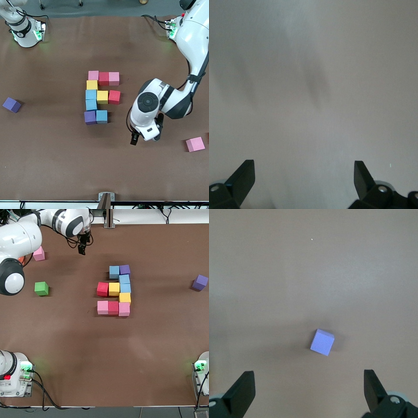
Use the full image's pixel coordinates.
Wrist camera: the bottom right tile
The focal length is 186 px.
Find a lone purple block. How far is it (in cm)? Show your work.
Position in the image: (321, 342)
Endpoints: (313, 338), (332, 346)
Apparent size = sqrt((332 - 313)**2 + (346 - 338)**2) = 21 px
Actual size ~ 6.3 cm
Depth = focal length * actual size / apparent size = 186 * 6.3 / 21 = 55.8 cm
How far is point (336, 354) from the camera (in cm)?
64.5
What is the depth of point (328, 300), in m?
0.634
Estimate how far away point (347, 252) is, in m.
0.624
